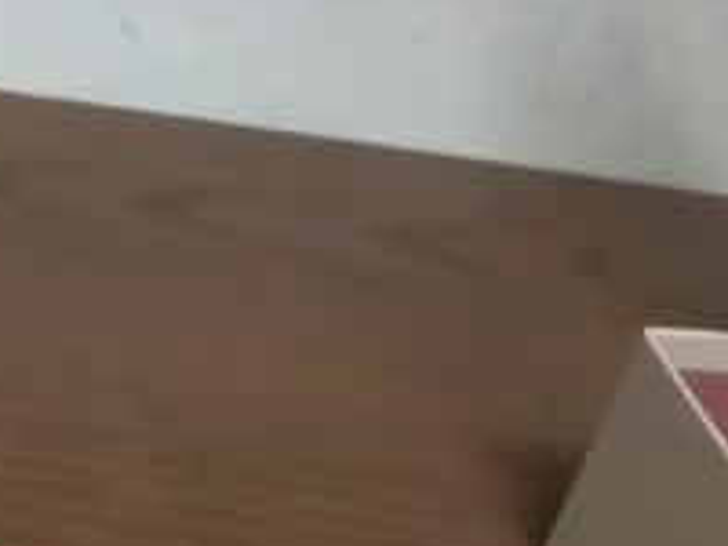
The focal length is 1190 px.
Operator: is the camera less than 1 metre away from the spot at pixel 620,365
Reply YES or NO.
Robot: YES
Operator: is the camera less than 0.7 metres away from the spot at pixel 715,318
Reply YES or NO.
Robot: YES
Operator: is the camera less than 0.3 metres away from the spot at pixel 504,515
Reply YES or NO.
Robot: NO
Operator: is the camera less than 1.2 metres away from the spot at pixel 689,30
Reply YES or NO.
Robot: YES
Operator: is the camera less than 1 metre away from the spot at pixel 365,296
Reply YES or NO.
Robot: YES
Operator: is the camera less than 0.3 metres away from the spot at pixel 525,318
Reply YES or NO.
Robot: NO
